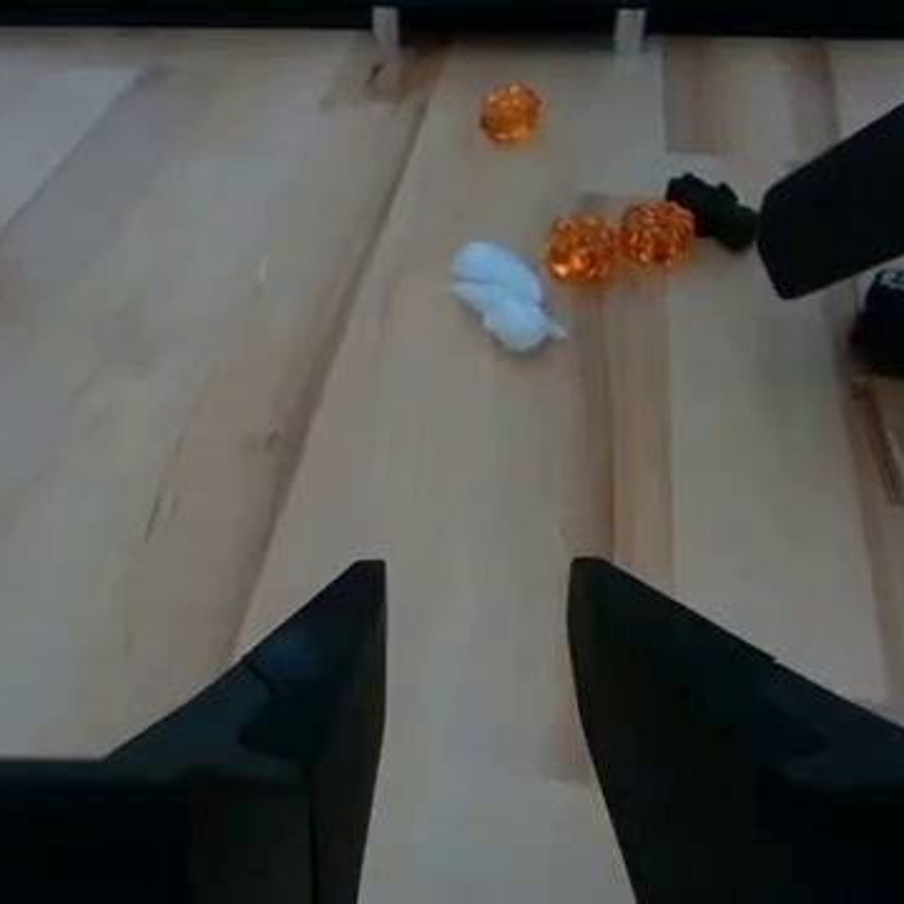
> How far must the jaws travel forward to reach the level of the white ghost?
14.1 cm
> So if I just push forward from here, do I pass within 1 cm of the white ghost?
No
